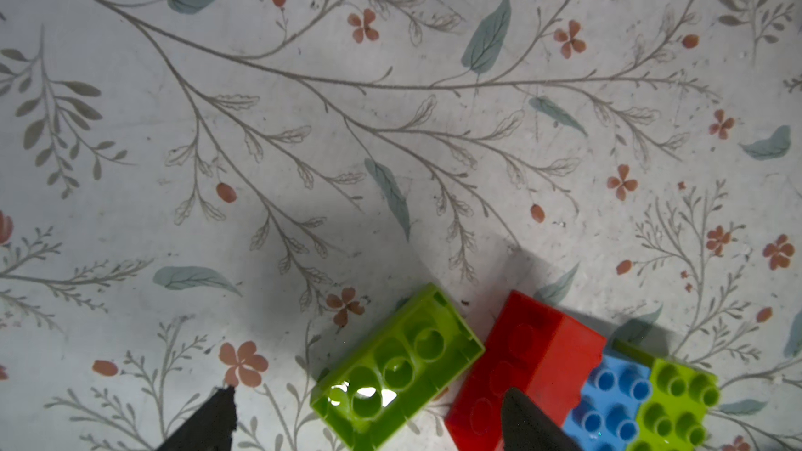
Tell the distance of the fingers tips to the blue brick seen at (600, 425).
approx. 9.5cm
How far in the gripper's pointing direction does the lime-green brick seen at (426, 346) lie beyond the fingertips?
approx. 2.6cm
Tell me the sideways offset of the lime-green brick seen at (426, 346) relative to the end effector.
right 2.4cm
